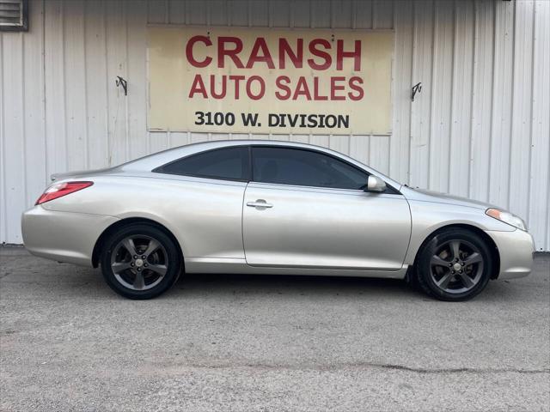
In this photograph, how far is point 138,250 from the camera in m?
4.96

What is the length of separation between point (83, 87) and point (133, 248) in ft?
12.5

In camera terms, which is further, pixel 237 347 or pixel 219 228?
pixel 219 228

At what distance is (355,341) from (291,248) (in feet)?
3.90

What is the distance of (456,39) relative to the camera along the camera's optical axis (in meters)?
7.74

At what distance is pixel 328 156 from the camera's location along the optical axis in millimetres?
5254

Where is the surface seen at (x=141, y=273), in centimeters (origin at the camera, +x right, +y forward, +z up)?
(-130, 498, -66)

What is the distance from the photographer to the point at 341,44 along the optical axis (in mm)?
7695

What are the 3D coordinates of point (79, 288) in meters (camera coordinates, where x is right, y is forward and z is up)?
(-2.10, 5.51, -0.89)

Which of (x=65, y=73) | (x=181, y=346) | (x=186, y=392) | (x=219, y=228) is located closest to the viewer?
(x=186, y=392)

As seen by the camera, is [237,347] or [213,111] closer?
[237,347]

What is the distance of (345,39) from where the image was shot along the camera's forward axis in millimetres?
7699

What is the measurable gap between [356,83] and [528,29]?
271cm

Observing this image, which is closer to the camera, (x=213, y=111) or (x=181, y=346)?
(x=181, y=346)

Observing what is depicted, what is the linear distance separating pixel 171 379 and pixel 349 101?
17.9 feet

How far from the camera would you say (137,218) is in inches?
194

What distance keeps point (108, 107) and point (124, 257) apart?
11.5ft

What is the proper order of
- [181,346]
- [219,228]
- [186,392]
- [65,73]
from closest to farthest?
1. [186,392]
2. [181,346]
3. [219,228]
4. [65,73]

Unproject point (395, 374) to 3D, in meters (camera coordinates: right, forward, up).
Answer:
(0.83, 3.54, -1.17)

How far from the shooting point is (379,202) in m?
5.04

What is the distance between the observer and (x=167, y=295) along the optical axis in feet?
17.2

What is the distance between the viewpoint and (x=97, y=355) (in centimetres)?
377

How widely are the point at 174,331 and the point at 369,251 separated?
2008 millimetres
